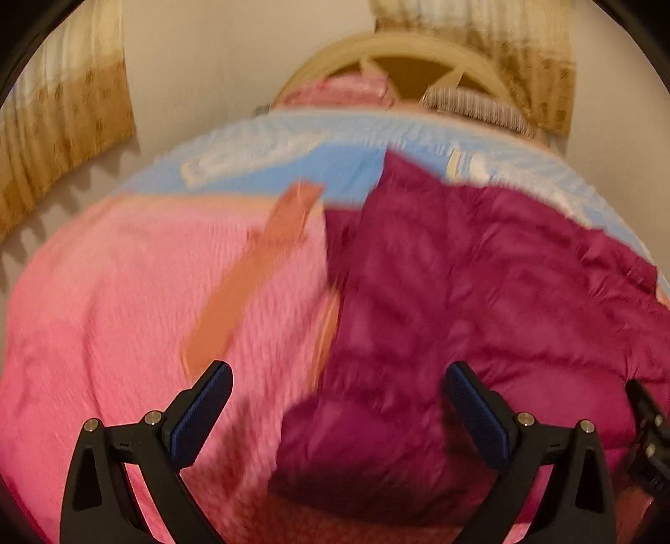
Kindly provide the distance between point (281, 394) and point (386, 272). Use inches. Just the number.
3.5
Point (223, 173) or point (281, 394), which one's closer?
point (281, 394)
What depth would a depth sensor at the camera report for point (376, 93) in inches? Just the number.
40.8
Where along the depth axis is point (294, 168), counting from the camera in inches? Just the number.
15.0
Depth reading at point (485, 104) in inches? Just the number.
37.5
